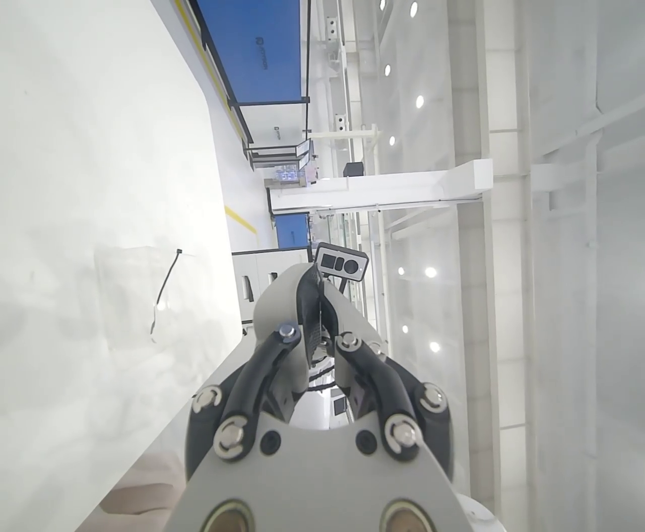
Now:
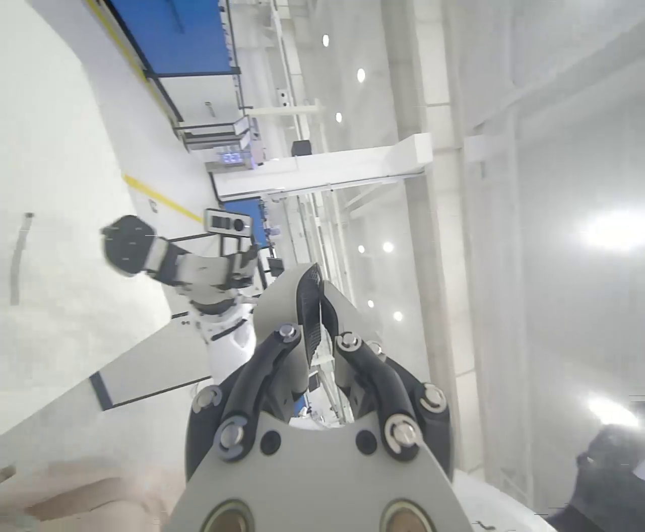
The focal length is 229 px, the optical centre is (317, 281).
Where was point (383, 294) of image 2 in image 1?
[420, 321]
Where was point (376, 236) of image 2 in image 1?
[419, 259]
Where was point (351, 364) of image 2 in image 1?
on the gripper
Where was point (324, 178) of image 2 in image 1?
[373, 199]
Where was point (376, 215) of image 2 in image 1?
[423, 239]
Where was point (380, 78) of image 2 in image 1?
[440, 104]
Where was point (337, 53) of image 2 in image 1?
[398, 81]
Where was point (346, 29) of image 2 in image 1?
[409, 58]
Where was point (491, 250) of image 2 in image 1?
[556, 290]
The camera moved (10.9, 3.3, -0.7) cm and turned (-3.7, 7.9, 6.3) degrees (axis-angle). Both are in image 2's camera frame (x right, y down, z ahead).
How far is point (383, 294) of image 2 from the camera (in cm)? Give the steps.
Same point in image 1: (420, 321)
Lens distortion: small
Corrected for the turn = (420, 321) rotated by (3.7, -7.9, -6.3) degrees = (386, 295)
Shift in x = 386 − 383 = 3 px, too small to triangulate
Depth by eye ≈ 422.9 cm
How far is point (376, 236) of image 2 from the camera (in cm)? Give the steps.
Same point in image 1: (419, 259)
Lens distortion: small
Corrected for the turn = (419, 259) rotated by (3.7, -7.9, -6.3) degrees = (380, 236)
Shift in x = 380 − 376 = 4 px, too small to triangulate
Depth by eye ≈ 402.6 cm
